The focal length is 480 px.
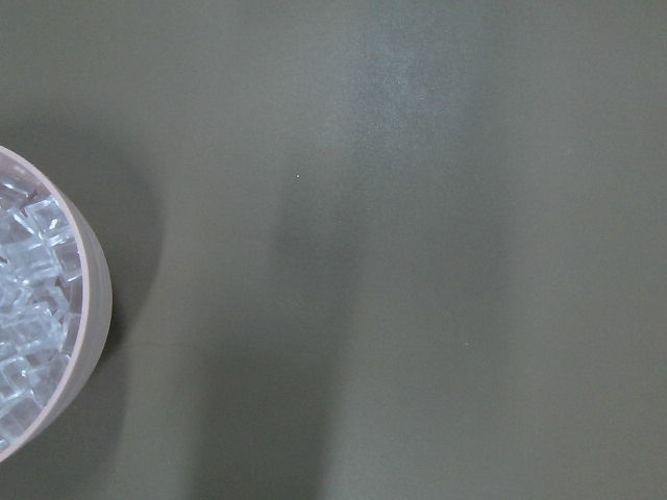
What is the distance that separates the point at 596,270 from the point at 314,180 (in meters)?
0.218

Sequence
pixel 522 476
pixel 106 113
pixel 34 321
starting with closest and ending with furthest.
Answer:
pixel 34 321 → pixel 522 476 → pixel 106 113

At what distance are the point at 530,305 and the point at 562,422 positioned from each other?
0.272 ft

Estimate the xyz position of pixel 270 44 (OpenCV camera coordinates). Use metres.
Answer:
(-0.052, -0.164, 0.386)

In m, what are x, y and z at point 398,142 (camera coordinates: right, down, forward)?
(0.049, -0.082, 0.370)

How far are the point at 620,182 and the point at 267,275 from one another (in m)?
0.273

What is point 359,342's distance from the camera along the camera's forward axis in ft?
1.141

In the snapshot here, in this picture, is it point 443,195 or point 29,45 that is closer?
point 443,195

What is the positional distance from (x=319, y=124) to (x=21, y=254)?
8.79 inches

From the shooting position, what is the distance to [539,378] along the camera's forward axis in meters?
0.341

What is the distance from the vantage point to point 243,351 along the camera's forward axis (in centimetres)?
34.9

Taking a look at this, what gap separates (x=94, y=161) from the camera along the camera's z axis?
37.4 cm

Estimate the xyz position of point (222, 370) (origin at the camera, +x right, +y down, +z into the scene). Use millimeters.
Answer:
(-81, 88, 347)

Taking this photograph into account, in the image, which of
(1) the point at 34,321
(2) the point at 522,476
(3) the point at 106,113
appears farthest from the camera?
(3) the point at 106,113

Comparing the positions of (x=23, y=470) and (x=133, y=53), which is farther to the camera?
(x=133, y=53)

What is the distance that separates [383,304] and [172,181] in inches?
7.29

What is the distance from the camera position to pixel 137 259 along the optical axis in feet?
1.184

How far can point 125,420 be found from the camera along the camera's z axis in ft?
1.128

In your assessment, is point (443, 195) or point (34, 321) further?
point (443, 195)

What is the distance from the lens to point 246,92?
1.246 feet

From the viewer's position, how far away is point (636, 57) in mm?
376

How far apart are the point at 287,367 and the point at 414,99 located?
0.225 m

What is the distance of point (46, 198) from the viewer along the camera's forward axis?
289mm
